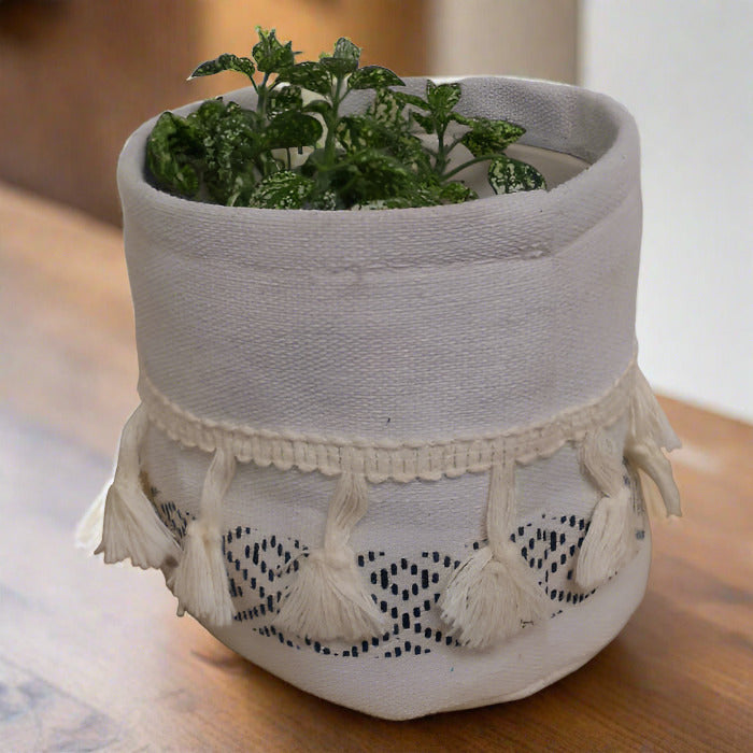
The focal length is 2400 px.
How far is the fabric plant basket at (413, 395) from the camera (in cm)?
63.5
